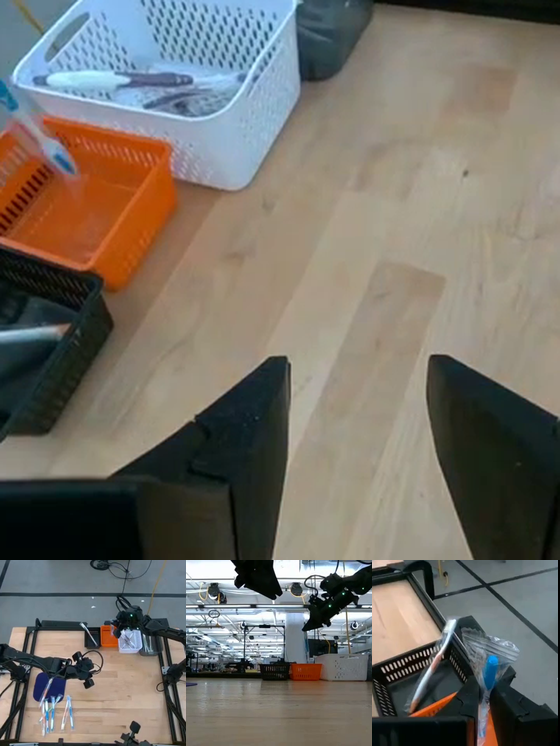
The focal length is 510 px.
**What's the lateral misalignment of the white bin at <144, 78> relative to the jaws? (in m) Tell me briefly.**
0.142 m to the left.

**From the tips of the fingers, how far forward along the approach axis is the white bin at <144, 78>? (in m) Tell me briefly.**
0.333 m ahead.

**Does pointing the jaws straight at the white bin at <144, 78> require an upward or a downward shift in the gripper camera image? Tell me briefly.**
Up.

